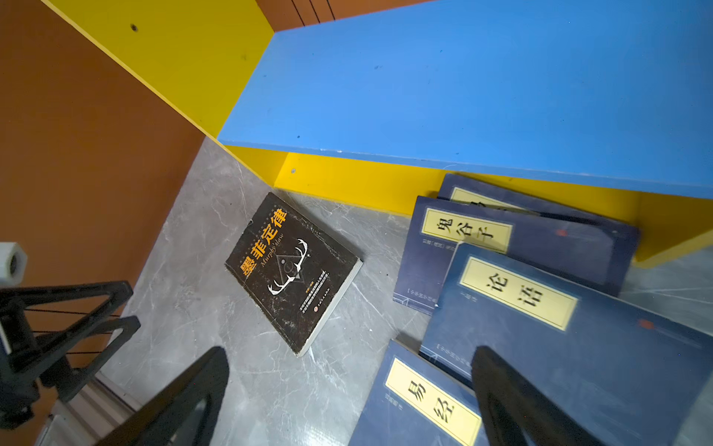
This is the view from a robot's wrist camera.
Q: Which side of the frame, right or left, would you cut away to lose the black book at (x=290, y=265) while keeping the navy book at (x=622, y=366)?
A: left
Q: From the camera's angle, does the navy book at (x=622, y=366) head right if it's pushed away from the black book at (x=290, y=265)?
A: yes
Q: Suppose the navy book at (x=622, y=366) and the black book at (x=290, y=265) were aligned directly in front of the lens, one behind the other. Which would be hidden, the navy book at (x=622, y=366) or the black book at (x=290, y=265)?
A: the black book
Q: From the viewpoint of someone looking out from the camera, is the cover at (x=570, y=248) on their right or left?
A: right
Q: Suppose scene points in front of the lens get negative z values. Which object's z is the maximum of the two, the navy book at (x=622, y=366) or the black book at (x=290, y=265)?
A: the navy book
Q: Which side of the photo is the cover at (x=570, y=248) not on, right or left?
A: left
